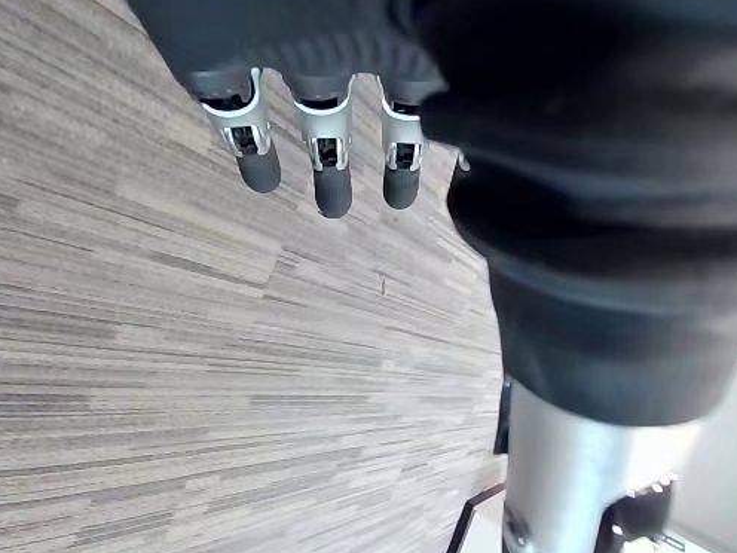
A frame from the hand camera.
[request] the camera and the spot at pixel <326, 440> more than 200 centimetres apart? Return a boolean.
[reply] false
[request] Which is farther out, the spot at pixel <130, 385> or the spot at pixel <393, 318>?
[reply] the spot at pixel <393, 318>
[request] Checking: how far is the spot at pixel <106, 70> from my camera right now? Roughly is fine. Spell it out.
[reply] fifty-five centimetres
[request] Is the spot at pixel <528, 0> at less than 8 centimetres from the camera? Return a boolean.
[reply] true
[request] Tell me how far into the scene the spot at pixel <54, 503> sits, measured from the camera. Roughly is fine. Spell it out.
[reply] sixty-nine centimetres
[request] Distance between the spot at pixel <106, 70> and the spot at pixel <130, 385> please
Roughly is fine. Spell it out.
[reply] forty-six centimetres
